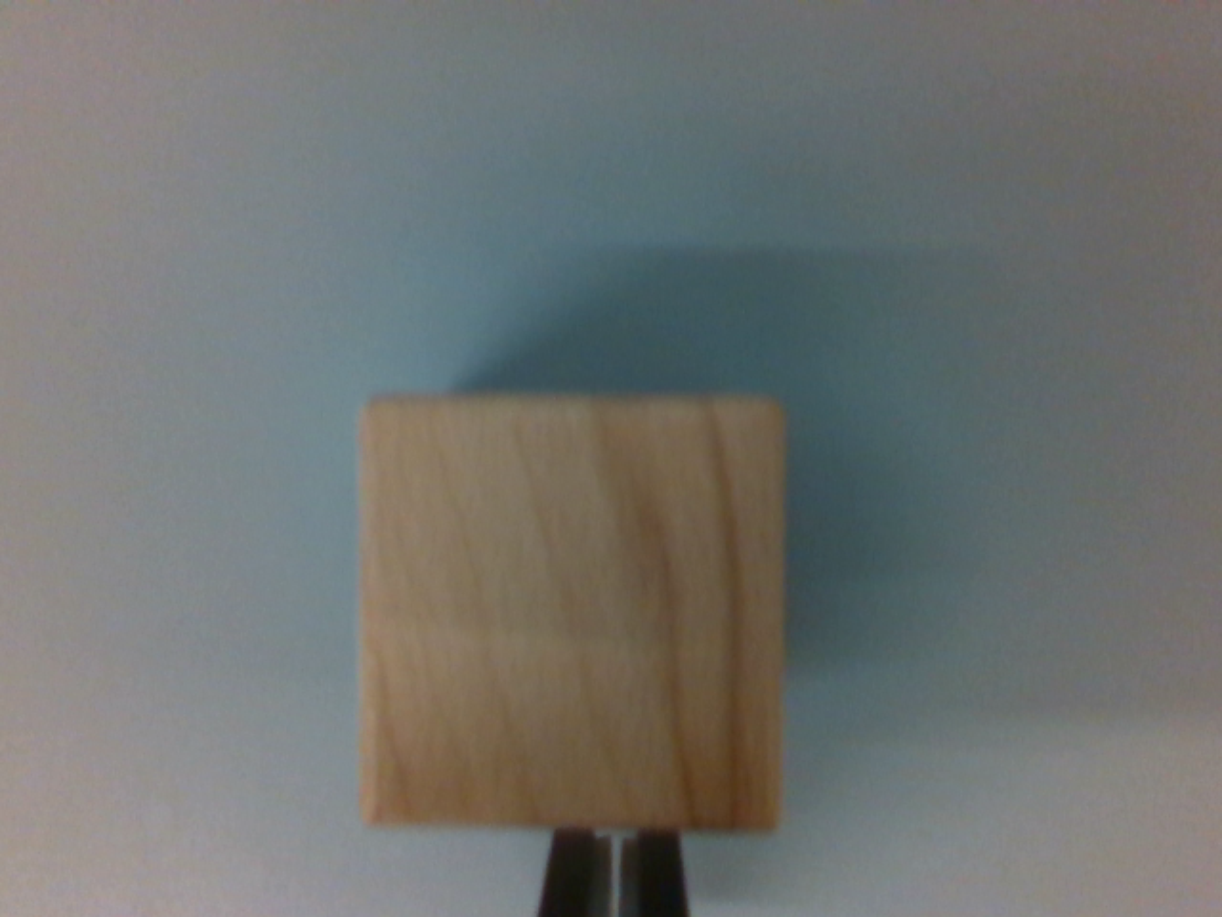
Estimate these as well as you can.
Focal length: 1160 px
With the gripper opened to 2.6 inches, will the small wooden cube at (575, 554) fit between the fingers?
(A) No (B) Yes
(B)
